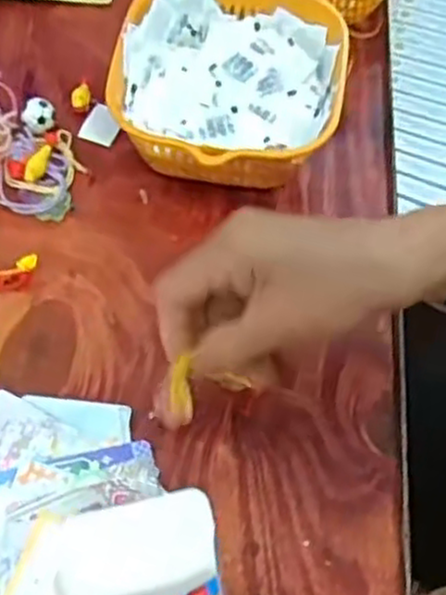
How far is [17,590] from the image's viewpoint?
34.3 cm

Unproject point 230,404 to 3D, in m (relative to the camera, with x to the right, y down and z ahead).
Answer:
(0.004, 0.060, 0.410)

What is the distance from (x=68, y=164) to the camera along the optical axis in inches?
18.83

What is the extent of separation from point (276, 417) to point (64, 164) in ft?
0.701

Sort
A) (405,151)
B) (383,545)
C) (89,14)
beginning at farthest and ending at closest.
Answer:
1. (405,151)
2. (89,14)
3. (383,545)

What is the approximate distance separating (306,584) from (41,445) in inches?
6.12

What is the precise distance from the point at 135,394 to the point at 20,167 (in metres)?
0.171

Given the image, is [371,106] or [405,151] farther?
[405,151]

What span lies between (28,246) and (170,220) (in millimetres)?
91

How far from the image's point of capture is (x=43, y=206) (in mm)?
458

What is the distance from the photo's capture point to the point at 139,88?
464 millimetres

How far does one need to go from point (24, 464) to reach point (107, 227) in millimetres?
163

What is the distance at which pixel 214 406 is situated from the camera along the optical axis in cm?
40.8

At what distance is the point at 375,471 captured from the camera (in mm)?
395

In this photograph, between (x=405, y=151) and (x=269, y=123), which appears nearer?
(x=269, y=123)

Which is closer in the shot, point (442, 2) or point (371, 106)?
point (371, 106)

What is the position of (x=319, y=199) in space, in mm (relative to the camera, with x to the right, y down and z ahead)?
(62, -63, 486)

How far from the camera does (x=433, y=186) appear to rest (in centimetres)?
62.2

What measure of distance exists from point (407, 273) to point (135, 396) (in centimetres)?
16.4

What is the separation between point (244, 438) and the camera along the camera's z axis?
0.401 meters

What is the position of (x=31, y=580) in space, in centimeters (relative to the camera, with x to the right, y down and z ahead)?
(-9.4, 13.9, 34.5)

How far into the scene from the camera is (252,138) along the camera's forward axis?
45.8 centimetres

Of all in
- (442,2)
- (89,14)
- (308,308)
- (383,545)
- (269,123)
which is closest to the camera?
(308,308)
